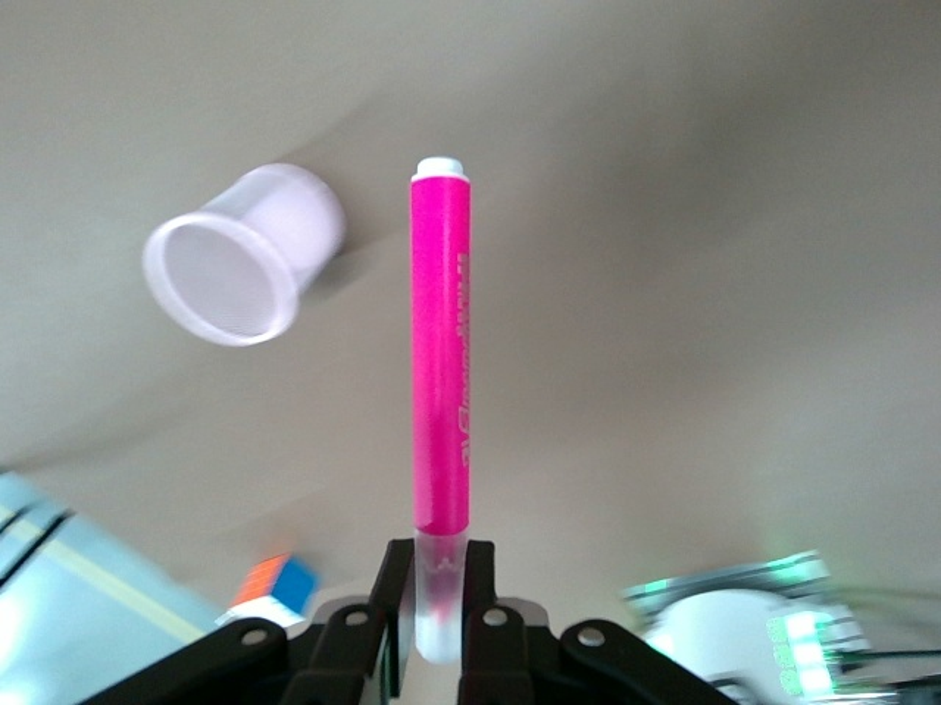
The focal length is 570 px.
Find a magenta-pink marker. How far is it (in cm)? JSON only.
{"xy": [438, 182], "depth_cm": 13.0}
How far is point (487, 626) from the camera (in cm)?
11.4
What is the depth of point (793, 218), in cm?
35.7
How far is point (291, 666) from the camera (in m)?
0.110
